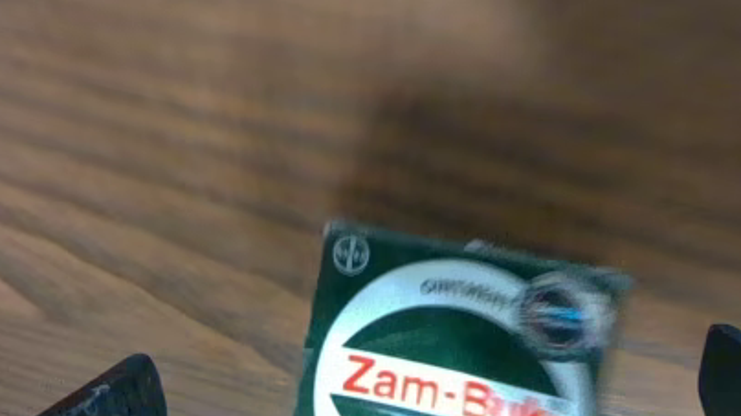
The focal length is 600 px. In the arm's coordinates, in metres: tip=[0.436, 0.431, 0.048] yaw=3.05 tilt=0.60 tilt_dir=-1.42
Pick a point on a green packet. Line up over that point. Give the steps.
Green packet: at (459, 336)
Spot straight below the gripper: (434, 369)
Gap right in the picture ~ 0.004 m
Gap up in the picture ~ 0.006 m
Picture right, in the arm's axes = (cos(yaw), sin(yaw)) = (cos(3.05), sin(3.05)) = (-0.996, 0.091)
Picture up, in the arm's axes = (-sin(yaw), cos(yaw)) = (-0.091, -0.996)
Move = gap right * picture right + gap up * picture up = 0.004 * (-0.996, 0.091) + 0.006 * (-0.091, -0.996) = (-0.005, -0.006) m
New position = tip + move = (0.436, 0.431) + (-0.005, -0.006) = (0.431, 0.425) m
Length of the move = sqrt((-0.005)**2 + (-0.006)**2) = 0.008 m
Lined up before moving (within 0.02 m)? 0.008 < 0.02, so yes
